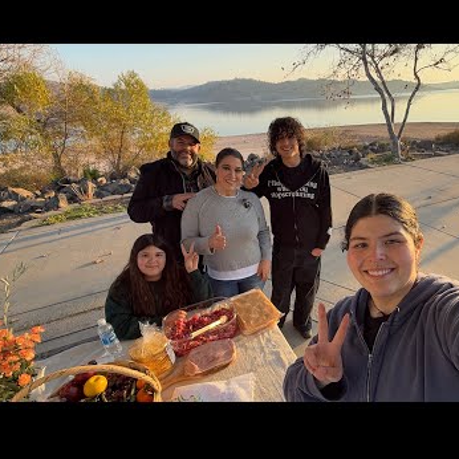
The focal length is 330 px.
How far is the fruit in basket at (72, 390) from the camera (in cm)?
132.2
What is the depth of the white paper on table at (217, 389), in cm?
152.6
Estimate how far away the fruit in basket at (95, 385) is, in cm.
132.9
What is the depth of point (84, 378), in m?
1.399
